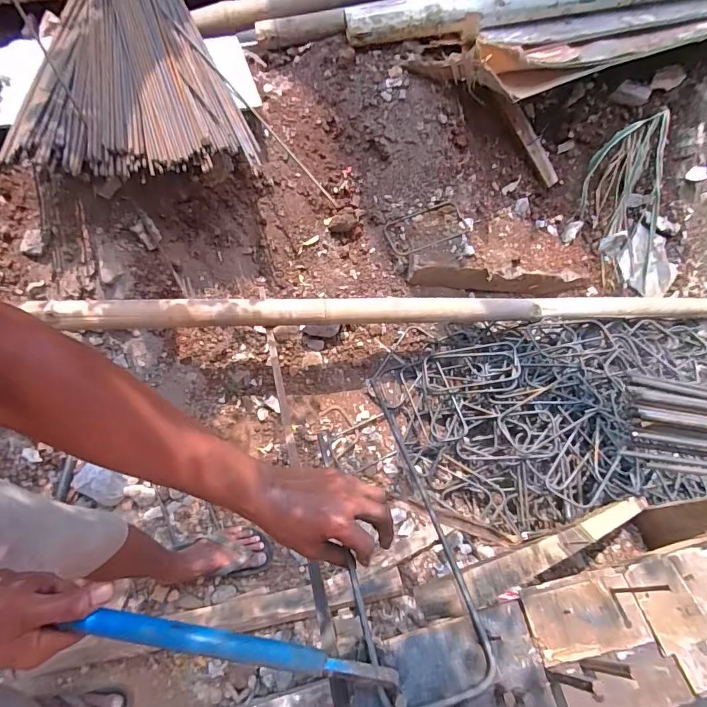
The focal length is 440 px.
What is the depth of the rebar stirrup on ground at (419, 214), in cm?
131.1
